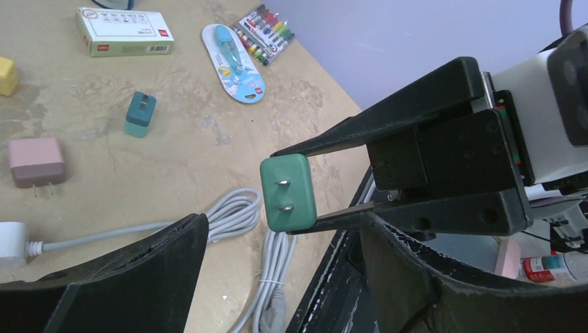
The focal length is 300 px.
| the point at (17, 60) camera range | 13.8 inches |
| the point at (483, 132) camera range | 5.8 inches |
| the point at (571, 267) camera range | 27.0 inches |
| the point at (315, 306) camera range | 17.3 inches |
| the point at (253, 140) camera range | 19.7 inches |
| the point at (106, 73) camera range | 15.9 inches |
